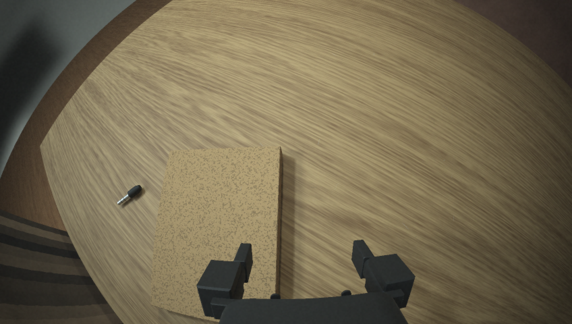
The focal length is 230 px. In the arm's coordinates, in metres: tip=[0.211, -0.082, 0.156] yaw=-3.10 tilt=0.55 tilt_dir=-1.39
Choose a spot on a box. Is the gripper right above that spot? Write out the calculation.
Box: at (216, 222)
Spot straight below the gripper: (305, 253)
Offset right in the picture ≈ -0.103 m
Offset up in the picture ≈ 0.035 m
Picture right, in the arm's axes = (cos(yaw), sin(yaw)) = (cos(-3.10), sin(-3.10)) = (-0.999, -0.042)
Picture up, in the arm's axes = (-sin(yaw), cos(yaw)) = (0.042, -0.999)
Move = offset right × picture right + offset up × picture up = -0.103 × (-0.999, -0.042) + 0.035 × (0.042, -0.999) = (0.104, -0.031) m
Goal = tip + move = (0.211, -0.082) + (0.104, -0.031) = (0.315, -0.113) m
Length of the move = √(0.104² + (-0.031)²) = 0.109 m
Lined up (within 0.02 m)? 0.109 ≥ 0.02, so no
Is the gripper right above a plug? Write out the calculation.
Plug: at (131, 194)
Spot straight below the gripper: (305, 253)
Offset right in the picture ≈ -0.260 m
Offset up in the picture ≈ 0.072 m
Picture right, in the arm's axes = (cos(yaw), sin(yaw)) = (cos(-3.10), sin(-3.10)) = (-0.999, -0.042)
Picture up, in the arm's axes = (-sin(yaw), cos(yaw)) = (0.042, -0.999)
Move = offset right × picture right + offset up × picture up = -0.260 × (-0.999, -0.042) + 0.072 × (0.042, -0.999) = (0.263, -0.061) m
Goal = tip + move = (0.211, -0.082) + (0.263, -0.061) = (0.474, -0.143) m
Length of the move = √(0.263² + (-0.061)²) = 0.270 m
Lined up (within 0.02 m)? 0.270 ≥ 0.02, so no
